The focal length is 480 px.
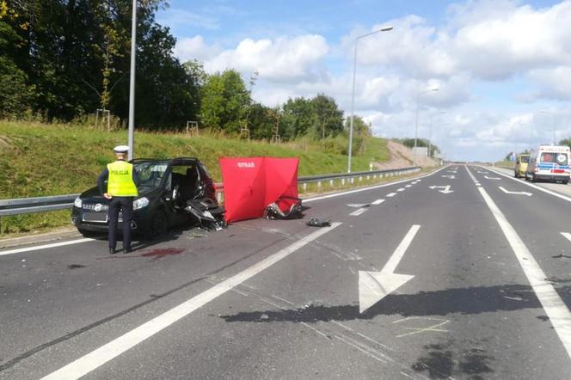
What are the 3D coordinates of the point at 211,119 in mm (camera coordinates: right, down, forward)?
(-8144, -7763, 53219)

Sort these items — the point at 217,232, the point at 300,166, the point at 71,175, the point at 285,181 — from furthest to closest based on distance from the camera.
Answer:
the point at 300,166 > the point at 71,175 > the point at 285,181 > the point at 217,232

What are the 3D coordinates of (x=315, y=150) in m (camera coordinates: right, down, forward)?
(2.97, -4.01, 48.12)

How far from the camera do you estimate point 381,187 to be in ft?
88.3

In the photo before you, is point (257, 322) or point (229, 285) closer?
point (257, 322)

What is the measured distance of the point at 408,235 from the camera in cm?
1017

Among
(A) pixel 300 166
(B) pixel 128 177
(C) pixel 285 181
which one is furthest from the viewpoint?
(A) pixel 300 166

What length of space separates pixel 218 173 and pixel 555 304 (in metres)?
19.7

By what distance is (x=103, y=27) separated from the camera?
3294 centimetres

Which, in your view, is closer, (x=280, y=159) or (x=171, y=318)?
(x=171, y=318)

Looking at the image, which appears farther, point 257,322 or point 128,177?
point 128,177

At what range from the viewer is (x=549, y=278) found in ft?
21.7

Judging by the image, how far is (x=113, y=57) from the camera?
3544 cm

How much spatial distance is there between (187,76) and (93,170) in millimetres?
35443

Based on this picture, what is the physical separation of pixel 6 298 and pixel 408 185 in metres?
27.0

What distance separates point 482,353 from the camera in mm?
3949

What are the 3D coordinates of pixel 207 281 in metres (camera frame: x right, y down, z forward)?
(-0.98, 1.15, 6.03)

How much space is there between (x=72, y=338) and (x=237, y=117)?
52.3 m

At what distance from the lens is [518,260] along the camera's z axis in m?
7.74

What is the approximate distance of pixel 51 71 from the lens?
30719 millimetres

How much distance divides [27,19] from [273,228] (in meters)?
25.9

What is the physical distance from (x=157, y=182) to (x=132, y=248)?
172cm

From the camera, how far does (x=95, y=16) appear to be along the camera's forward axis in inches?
1342
